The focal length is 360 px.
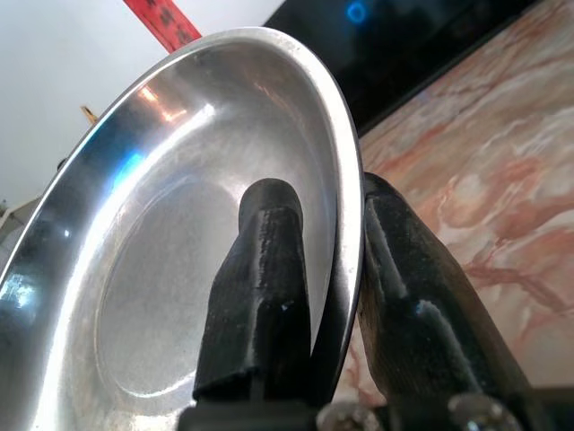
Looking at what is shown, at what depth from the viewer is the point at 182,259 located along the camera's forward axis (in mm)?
153

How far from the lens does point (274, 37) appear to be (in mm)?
121

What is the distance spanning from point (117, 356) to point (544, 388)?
15.0 cm

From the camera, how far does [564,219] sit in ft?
0.888

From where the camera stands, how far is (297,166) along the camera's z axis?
12.6cm

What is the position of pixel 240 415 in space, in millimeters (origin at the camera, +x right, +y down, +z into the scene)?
(-8, 34, 60)

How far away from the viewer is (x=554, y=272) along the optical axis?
0.798ft

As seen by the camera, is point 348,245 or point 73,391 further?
point 73,391

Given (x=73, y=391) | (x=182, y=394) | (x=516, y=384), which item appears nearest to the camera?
(x=516, y=384)

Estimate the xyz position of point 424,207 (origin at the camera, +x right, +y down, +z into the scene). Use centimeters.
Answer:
(16.3, -0.6, 42.4)

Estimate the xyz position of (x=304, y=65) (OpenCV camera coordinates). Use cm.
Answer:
(0.5, -4.4, 10.7)

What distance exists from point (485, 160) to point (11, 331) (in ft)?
1.443

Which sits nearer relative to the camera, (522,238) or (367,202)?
(367,202)

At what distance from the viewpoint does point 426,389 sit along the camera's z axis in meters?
0.067

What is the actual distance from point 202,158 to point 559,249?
0.834ft

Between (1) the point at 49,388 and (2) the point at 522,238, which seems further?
(2) the point at 522,238

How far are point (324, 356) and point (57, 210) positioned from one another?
0.181 m

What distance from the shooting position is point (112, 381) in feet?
0.485

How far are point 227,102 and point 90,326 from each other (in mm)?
124

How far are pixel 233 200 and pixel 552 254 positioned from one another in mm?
240

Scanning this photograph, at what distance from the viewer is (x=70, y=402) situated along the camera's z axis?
15.5 cm

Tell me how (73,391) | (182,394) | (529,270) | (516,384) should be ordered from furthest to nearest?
1. (529,270)
2. (73,391)
3. (182,394)
4. (516,384)

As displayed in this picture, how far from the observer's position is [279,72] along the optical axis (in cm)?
12.4
